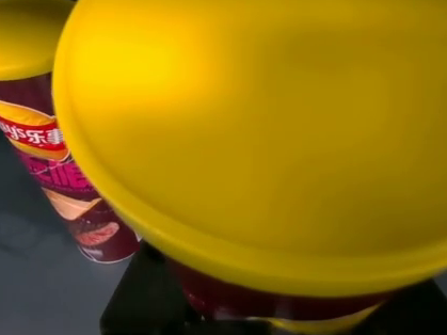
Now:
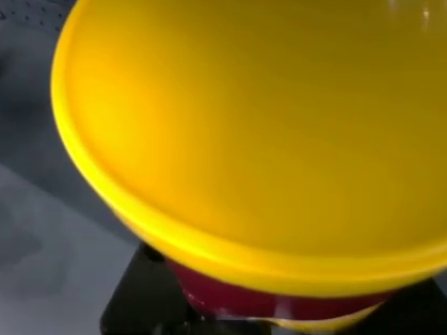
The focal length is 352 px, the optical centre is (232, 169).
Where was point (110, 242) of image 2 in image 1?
[30, 229]
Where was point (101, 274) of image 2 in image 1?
[23, 252]
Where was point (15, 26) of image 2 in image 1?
out of view
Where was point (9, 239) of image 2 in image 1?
out of view
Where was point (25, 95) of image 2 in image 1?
out of view
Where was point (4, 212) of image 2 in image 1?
out of view
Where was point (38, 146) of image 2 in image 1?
out of view
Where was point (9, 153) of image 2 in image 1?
out of view
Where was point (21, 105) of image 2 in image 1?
out of view
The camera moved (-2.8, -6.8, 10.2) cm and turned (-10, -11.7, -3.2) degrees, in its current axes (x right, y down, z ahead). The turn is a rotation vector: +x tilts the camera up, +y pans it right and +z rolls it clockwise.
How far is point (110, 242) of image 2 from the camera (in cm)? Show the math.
In image 1: (30, 229)
Lens distortion: small
Corrected for the turn = (30, 229) rotated by (10, 11.7, 3.2) degrees = (117, 156)
Disparity in y = 156 − 242 = -86 px
Pixels from centre = 156 − 169 = -13 px
Depth = (focal length × move down − pixels from centre × move ahead) / disparity = (352 × (-6.8) − (-13) × 10.2) / (-86) = (-2393.6 − (-132.6)) / (-86) = -2261 / (-86) = 26.3 cm
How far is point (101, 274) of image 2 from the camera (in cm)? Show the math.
In image 1: (23, 252)
Lens distortion: small
Corrected for the turn = (23, 252) rotated by (10, 11.7, 3.2) degrees = (112, 176)
Disparity in y = 176 − 274 = -98 px
Pixels from centre = 176 − 169 = 7 px
Depth = (focal length × move down − pixels from centre × move ahead) / disparity = (352 × (-6.8) − 7 × 10.2) / (-98) = (-2393.6 − 71.4) / (-98) = -2465 / (-98) = 25.2 cm
